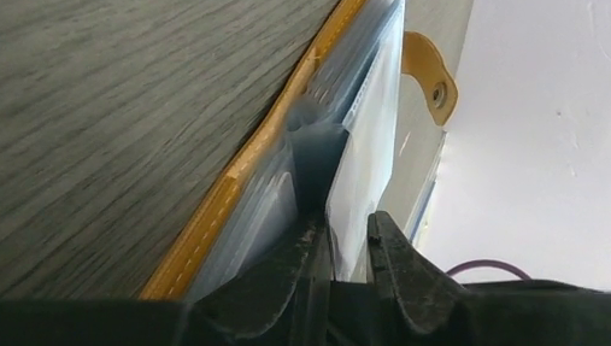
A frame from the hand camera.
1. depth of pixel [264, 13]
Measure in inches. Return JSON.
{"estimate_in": 4.1}
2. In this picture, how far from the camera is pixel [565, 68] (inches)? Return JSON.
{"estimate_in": 22.4}
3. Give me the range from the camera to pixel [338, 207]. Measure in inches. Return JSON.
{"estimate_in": 5.5}
